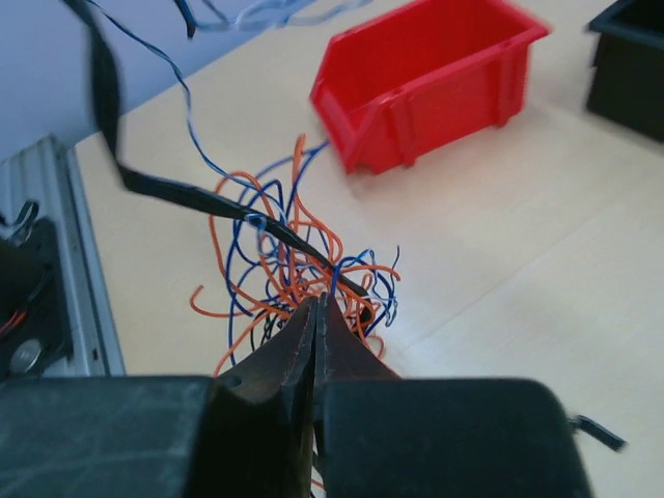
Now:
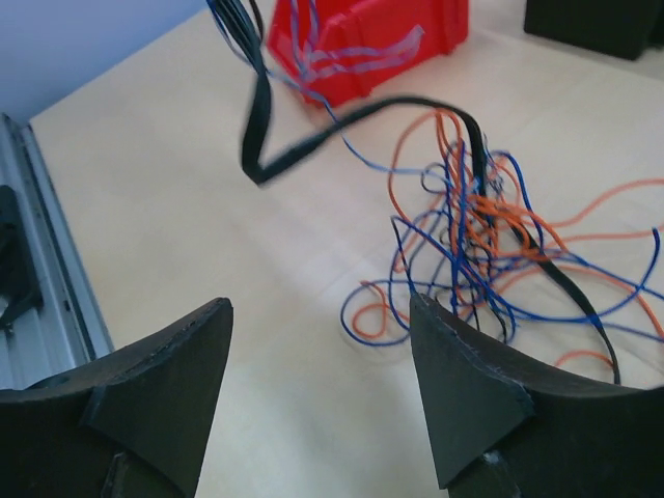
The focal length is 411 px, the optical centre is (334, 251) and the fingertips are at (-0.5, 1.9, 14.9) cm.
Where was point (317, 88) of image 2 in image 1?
[360, 158]
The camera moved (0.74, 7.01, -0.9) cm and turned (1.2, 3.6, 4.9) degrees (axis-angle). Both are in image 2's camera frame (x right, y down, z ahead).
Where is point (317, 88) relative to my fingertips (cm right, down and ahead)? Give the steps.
Match in image 1: (360, 158)
Lens distortion: small
With the camera's turn undone = (360, 158) rotated by (-1.2, -3.6, -4.9) degrees = (326, 166)
Disparity in y = 166 - 88 = 78 px
Pixels from centre = 166 - 251 = -85 px
Depth = (focal length * move down - pixels from centre * move ahead) / disparity = (411 * 7.01 - (-85) * (-0.9)) / 78 = (2881.11 - 76.5) / 78 = 2804.61 / 78 = 36.0 cm
Right of the camera = (x - centre x) * depth / focal length = (317 - 334) * 36.0 / 411 = -1.5 cm
Down from the camera = (y - centre y) * depth / focal length = (88 - 251) * 36.0 / 411 = -14.3 cm
Offset = (right, down, depth) - fingertips = (-1.5, -14.3, 36.0) - (-0.5, 1.9, 14.9) = (-1.0, -16.2, 21.1) cm
Between the fingers? no
